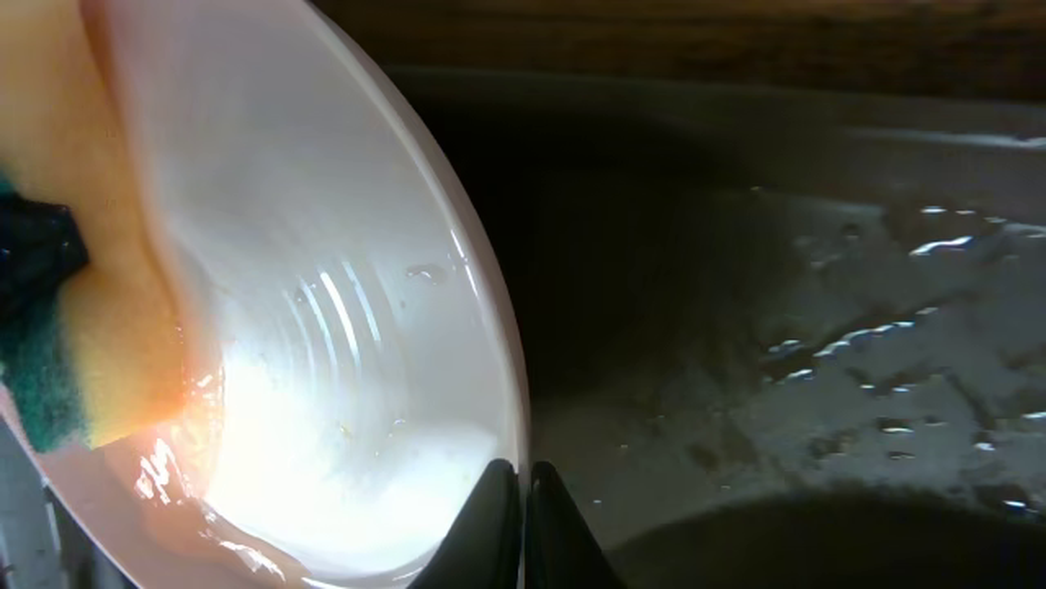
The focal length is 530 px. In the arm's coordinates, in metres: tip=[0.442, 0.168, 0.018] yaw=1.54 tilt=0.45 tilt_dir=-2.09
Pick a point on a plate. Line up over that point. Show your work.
Plate: pixel (296, 485)
Where the gripper would land: (558, 432)
Offset right in the image ≈ -0.077 m
Offset up in the image ≈ -0.032 m
Image right, in the arm's axes = (cos(yaw), sin(yaw)) = (cos(1.54), sin(1.54)) = (0.031, 1.000)
Image up, in the arm's axes = (-sin(yaw), cos(yaw)) = (-1.000, 0.031)
Move = offset right * image right + offset up * image up = -0.077 * (0.031, 1.000) + (-0.032) * (-1.000, 0.031) = (0.030, -0.078) m
New position = tip + move = (0.442, 0.168) + (0.030, -0.078) = (0.472, 0.090) m
Length of the move = sqrt(0.030^2 + (-0.078)^2) = 0.084 m
Lined up already (within 0.02 m)? 0.084 >= 0.02, so no
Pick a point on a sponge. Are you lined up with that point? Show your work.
Sponge: pixel (92, 350)
Where the gripper would land: (558, 432)
Offset right in the image ≈ -0.123 m
Offset up in the image ≈ 0.008 m
Image right, in the arm's axes = (cos(yaw), sin(yaw)) = (cos(1.54), sin(1.54)) = (0.031, 1.000)
Image up, in the arm's axes = (-sin(yaw), cos(yaw)) = (-1.000, 0.031)
Move = offset right * image right + offset up * image up = -0.123 * (0.031, 1.000) + 0.008 * (-1.000, 0.031) = (-0.012, -0.123) m
New position = tip + move = (0.442, 0.168) + (-0.012, -0.123) = (0.430, 0.045) m
Length of the move = sqrt((-0.012)^2 + (-0.123)^2) = 0.124 m
Lined up (within 0.02 m)? 0.124 >= 0.02, so no
